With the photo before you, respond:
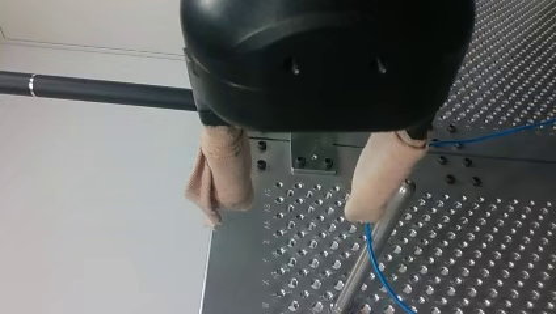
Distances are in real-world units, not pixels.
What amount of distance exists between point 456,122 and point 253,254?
0.339m

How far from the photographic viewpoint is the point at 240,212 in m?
0.385

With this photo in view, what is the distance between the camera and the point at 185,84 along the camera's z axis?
5.246 ft

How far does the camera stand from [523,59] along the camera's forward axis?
2.215 ft

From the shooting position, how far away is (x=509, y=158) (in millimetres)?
491

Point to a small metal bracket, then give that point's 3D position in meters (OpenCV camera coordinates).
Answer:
[314,153], at (0.035, -0.018, 0.447)

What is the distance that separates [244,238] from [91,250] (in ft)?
2.895

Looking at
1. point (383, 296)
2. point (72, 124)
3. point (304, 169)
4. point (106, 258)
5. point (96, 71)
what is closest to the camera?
point (383, 296)

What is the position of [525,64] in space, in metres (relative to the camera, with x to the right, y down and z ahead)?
(0.403, -0.174, 0.663)

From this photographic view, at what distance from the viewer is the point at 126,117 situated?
145.7 centimetres

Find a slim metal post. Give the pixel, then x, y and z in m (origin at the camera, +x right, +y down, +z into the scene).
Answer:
[377,241], at (0.059, 0.045, 0.251)

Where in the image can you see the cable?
(374,261)

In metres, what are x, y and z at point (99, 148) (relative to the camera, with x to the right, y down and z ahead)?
(-0.613, -0.070, 1.336)

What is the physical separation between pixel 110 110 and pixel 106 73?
0.699ft

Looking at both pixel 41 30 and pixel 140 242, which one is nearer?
pixel 140 242

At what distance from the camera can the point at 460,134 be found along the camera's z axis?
513 mm

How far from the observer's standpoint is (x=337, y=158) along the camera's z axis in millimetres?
454

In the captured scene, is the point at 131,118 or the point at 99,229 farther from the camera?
the point at 131,118

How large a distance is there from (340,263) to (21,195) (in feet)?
3.792

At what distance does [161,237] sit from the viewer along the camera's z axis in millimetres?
1139
